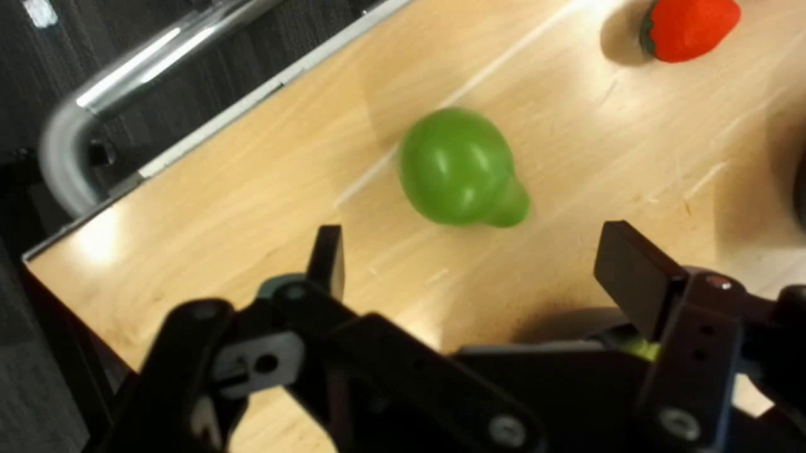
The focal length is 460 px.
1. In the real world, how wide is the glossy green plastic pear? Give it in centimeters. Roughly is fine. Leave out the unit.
6
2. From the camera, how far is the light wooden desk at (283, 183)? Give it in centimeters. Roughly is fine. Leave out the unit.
29
